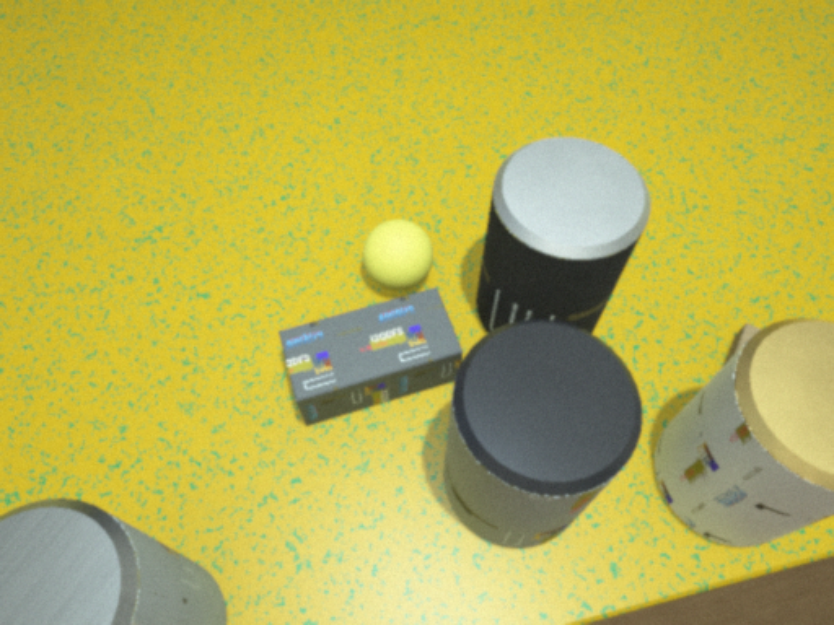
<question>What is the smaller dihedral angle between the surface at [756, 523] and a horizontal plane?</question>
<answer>90°</answer>
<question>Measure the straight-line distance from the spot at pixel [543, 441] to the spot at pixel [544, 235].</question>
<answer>0.10 meters</answer>
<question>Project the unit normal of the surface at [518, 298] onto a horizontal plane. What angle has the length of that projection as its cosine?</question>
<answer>0°</answer>
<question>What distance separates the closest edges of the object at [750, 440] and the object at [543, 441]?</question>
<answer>0.04 meters</answer>
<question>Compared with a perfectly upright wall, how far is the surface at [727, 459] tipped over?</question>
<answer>0°</answer>
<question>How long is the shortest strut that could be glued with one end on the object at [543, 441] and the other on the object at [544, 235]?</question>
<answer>0.03 meters</answer>
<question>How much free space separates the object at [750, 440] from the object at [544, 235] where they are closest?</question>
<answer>0.06 meters</answer>
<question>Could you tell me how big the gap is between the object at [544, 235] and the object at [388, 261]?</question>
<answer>0.03 meters</answer>
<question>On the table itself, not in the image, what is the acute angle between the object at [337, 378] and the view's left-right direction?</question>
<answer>18°</answer>
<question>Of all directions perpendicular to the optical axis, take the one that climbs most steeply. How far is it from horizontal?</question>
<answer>30°</answer>
